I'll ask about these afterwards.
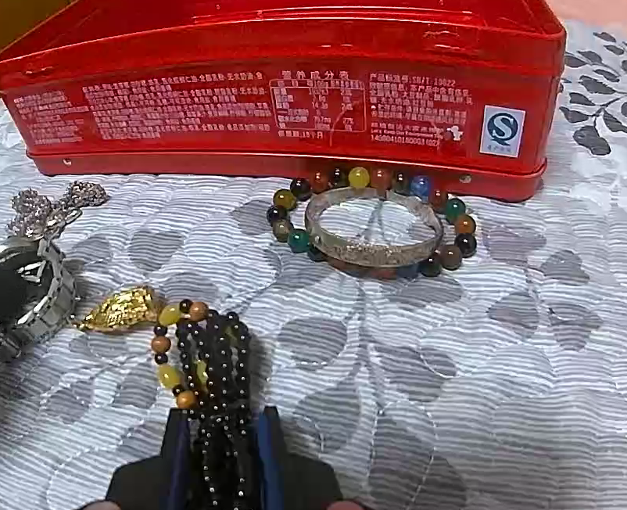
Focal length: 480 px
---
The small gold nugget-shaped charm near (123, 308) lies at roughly 0.14 metres from the camera.
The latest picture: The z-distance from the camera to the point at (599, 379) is 0.12 metres.
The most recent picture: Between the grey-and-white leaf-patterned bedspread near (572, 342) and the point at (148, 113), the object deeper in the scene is the point at (148, 113).
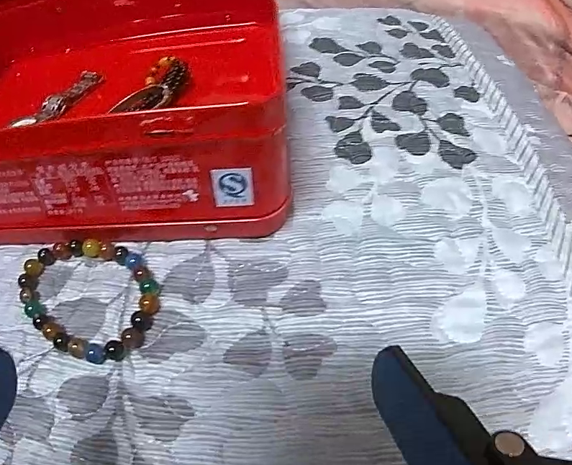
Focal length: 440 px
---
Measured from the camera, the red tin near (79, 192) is 0.17 metres away.
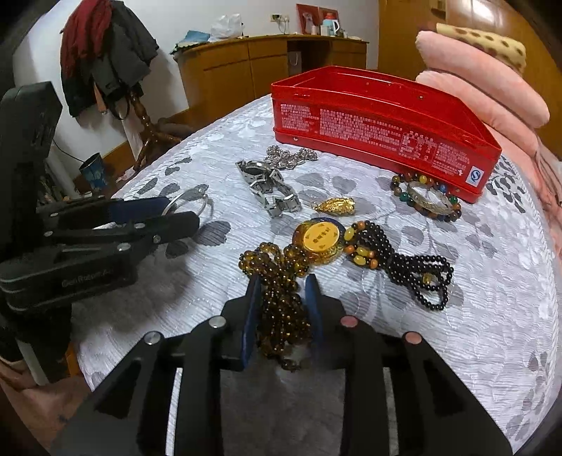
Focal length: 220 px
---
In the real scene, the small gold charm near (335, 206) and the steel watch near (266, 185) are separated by 0.05 metres, point to point.
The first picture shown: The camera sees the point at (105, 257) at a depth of 0.17 metres.
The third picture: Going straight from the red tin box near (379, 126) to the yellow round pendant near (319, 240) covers 0.12 metres.
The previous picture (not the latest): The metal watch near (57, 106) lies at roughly 0.26 metres from the camera.
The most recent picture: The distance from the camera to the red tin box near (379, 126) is 0.16 metres.
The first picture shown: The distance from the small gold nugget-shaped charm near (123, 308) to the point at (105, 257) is 0.04 metres.
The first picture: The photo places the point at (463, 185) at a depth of 0.18 metres.
